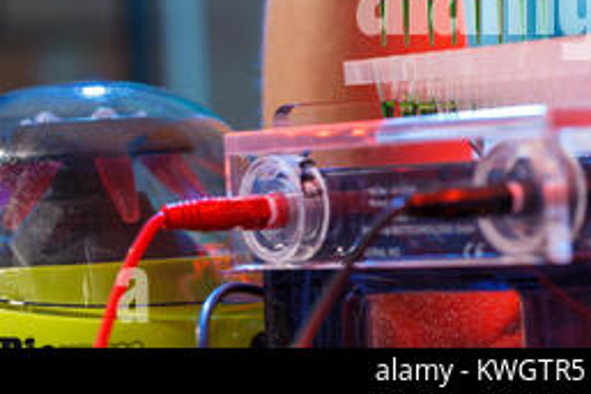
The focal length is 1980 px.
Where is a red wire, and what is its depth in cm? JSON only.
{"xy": [192, 222], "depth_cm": 58.9}
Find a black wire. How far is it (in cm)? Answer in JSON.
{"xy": [343, 277], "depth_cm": 54.4}
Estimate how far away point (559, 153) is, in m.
0.523
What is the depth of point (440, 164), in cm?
55.1
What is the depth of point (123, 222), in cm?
66.0
